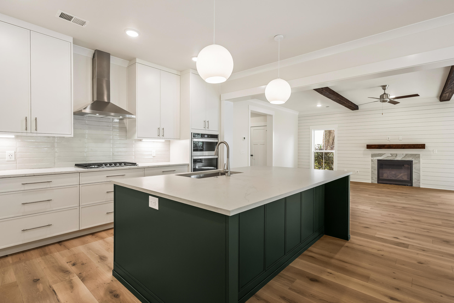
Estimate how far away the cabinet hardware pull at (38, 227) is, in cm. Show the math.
Opposite edges: (21, 230), (52, 224)
Physical span ≈ 36.4 cm
Span in the image = √((52 − 21)² + (230 − 224)²) = 32 px
Focal length ≈ 230 px
Distance = focal length × physical span ÷ span in the image = 230 × 36.4 ÷ 32 = 261.6 cm
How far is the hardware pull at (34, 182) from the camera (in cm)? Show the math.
Opposite edges: (21, 184), (52, 181)
Physical span ≈ 36.1 cm
Span in the image = √((52 − 21)² + (184 − 181)²) = 31 px
Distance = focal length × physical span ÷ span in the image = 230 × 36.1 ÷ 31 = 267.8 cm
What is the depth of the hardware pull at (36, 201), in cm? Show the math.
Opposite edges: (21, 204), (51, 199)
Physical span ≈ 35.9 cm
Span in the image = √((51 − 21)² + (204 − 199)²) = 30 px
Distance = focal length × physical span ÷ span in the image = 230 × 35.9 ÷ 30 = 275.2 cm
